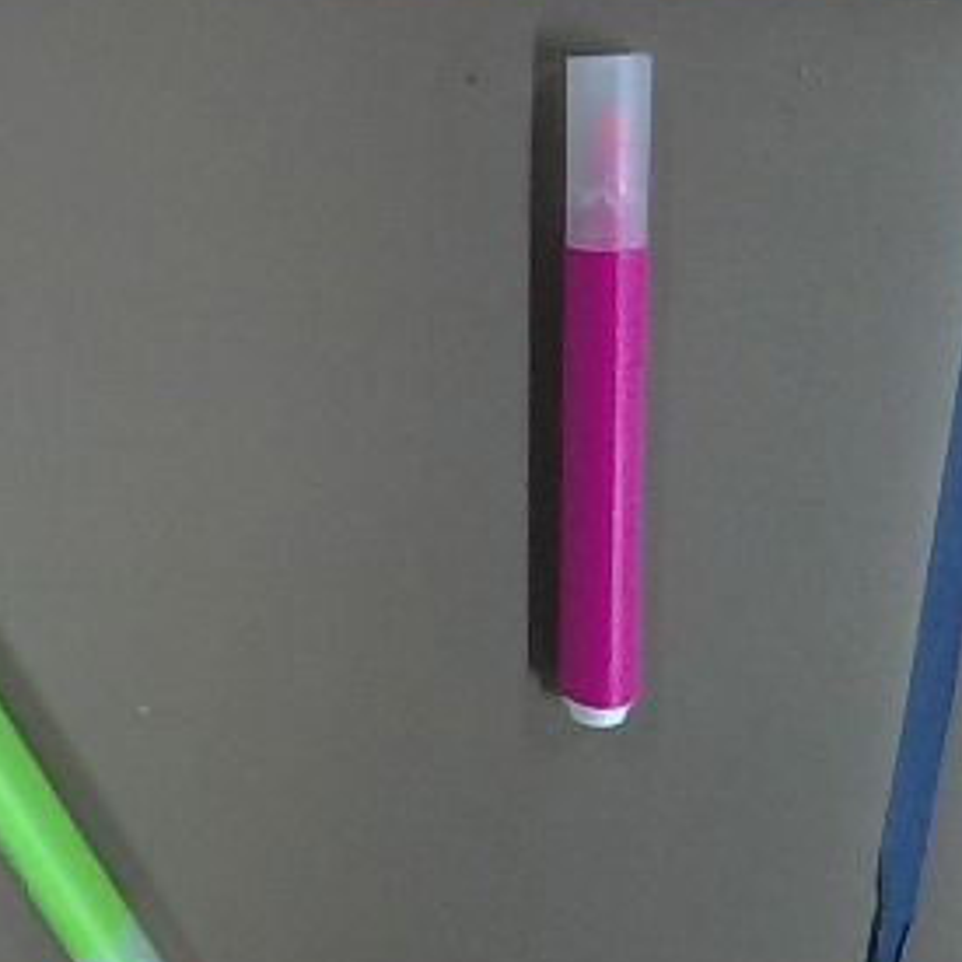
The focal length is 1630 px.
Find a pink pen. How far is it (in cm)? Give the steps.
Pixel: (606, 124)
Endpoints: (597, 726), (610, 57)
Size in pixels = sqrt((610 - 597)**2 + (726 - 57)**2) = 669 px
True size ~ 13.8 cm
Distance from the camera = focal length * true size / size in pixels = 1630 * 13.8 / 669 = 33.6 cm
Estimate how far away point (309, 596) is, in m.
0.34
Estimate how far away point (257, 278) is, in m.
0.33
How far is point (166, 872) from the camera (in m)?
0.36
